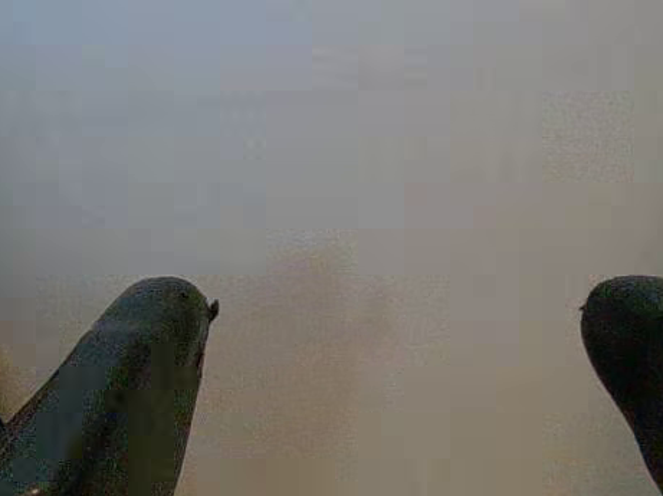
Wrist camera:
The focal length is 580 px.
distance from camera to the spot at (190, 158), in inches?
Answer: 16.7
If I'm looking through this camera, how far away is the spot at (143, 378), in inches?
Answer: 2.9
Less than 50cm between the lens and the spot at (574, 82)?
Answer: yep
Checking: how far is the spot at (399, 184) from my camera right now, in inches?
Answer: 16.9
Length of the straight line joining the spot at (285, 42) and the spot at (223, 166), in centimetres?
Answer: 10.2
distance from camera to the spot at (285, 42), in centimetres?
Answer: 37.2
